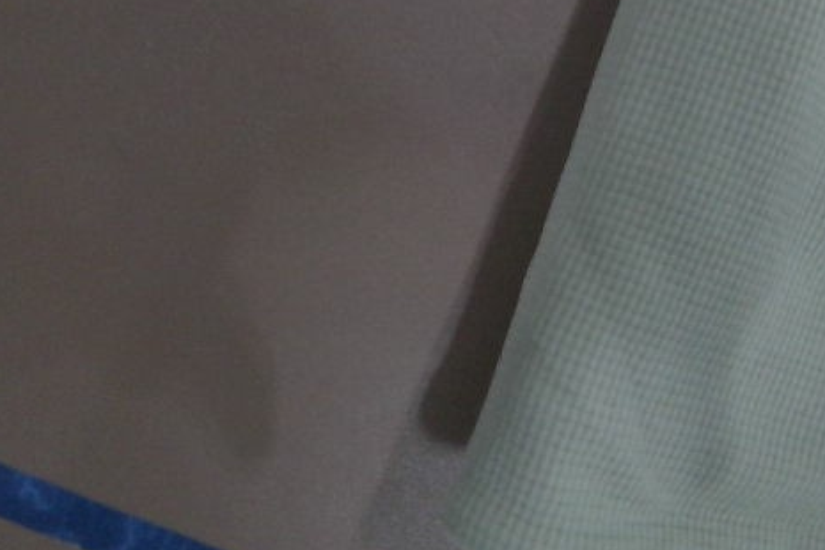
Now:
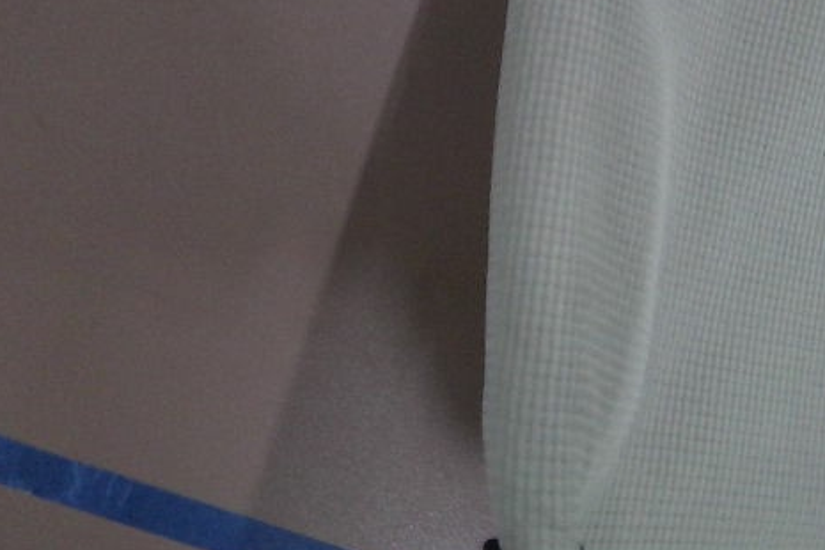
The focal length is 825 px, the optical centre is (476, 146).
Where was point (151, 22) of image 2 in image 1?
[240, 42]
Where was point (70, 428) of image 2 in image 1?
[125, 478]
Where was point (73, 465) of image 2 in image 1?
[127, 520]
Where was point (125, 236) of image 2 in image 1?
[197, 276]
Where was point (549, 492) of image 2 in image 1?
out of view
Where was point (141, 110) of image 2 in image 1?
[223, 139]
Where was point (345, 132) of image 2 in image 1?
[441, 175]
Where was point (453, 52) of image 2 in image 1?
[565, 94]
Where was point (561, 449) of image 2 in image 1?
out of view
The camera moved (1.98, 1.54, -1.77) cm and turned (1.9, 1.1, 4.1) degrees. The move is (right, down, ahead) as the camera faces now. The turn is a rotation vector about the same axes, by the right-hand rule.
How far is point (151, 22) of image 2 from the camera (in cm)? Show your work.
Match in image 1: (240, 42)
Lens distortion: small
Without the rotation = (240, 42) rotated by (-1.9, -1.1, -4.1) degrees = (218, 87)
Shift in x = 218 − 151 = 67 px
Pixels from centre = 218 − 476 = -258 px
Depth = (focal length × move right − pixels from centre × move ahead) / shift = (825 × 1.98 − (-258) × (-1.77)) / 67 = (1633.5 − 456.66) / 67 = 1176.84 / 67 = 17.6 cm
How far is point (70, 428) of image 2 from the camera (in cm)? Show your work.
Match in image 1: (125, 478)
Lens distortion: small
Without the rotation = (125, 478) rotated by (-1.9, -1.1, -4.1) degrees = (127, 539)
Shift in y = 539 − 428 = 111 px
Pixels from centre = 539 − 146 = 393 px
Depth = (focal length × move down − pixels from centre × move ahead) / shift = (825 × 1.54 − 393 × (-1.77)) / 111 = (1270.5 − (-695.61)) / 111 = 1966.11 / 111 = 17.7 cm
